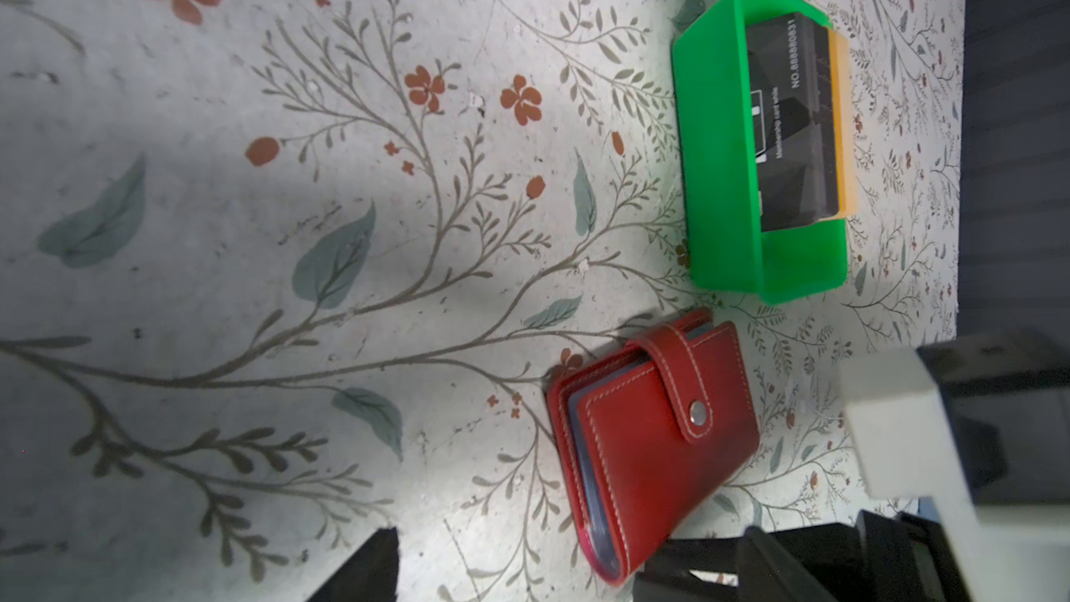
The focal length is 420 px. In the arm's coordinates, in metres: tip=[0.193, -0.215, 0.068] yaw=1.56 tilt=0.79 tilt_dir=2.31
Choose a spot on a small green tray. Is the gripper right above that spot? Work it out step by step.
Small green tray: at (785, 264)
Spot straight below the gripper: (460, 483)
Gap right in the image ≈ 0.192 m
Gap up in the image ≈ 0.084 m
Image right, in the arm's axes = (cos(yaw), sin(yaw)) = (cos(1.56), sin(1.56)) = (0.011, 1.000)
Image up, in the arm's axes = (-sin(yaw), cos(yaw)) = (-1.000, 0.011)
Move = gap right × image right + gap up × image up = 0.192 × (0.011, 1.000) + 0.084 × (-1.000, 0.011) = (-0.082, 0.193) m
New position = tip + move = (0.193, -0.215) + (-0.082, 0.193) = (0.111, -0.022) m
Distance to move = √((-0.082)² + 0.193²) = 0.210 m
Lined up (within 0.02 m)? 0.210 ≥ 0.02, so no
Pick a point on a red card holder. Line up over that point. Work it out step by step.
Red card holder: at (666, 421)
Spot straight below the gripper: (460, 483)
Gap right in the image ≈ 0.079 m
Gap up in the image ≈ 0.013 m
Image right, in the arm's axes = (cos(yaw), sin(yaw)) = (cos(1.56), sin(1.56)) = (0.011, 1.000)
Image up, in the arm's axes = (-sin(yaw), cos(yaw)) = (-1.000, 0.011)
Move = gap right × image right + gap up × image up = 0.079 × (0.011, 1.000) + 0.013 × (-1.000, 0.011) = (-0.012, 0.079) m
New position = tip + move = (0.193, -0.215) + (-0.012, 0.079) = (0.181, -0.136) m
Distance to move = √((-0.012)² + 0.079²) = 0.080 m
Lined up to begin with (within 0.02 m)? 0.080 ≥ 0.02, so no
